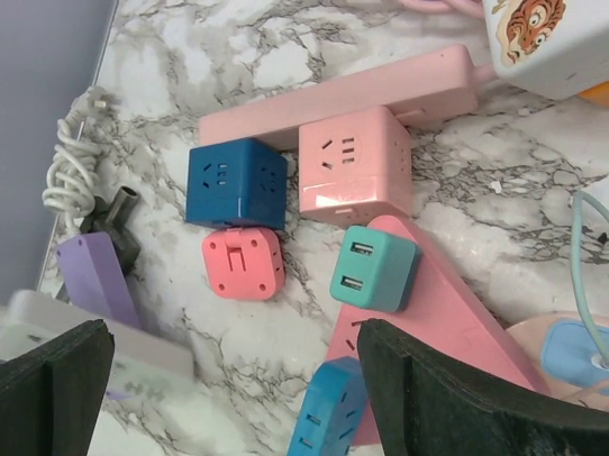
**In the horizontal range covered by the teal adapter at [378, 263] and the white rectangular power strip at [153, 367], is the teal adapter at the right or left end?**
right

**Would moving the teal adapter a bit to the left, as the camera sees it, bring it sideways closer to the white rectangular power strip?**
yes

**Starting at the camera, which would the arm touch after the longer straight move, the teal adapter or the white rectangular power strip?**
the white rectangular power strip

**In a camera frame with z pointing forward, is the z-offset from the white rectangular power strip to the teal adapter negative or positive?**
negative

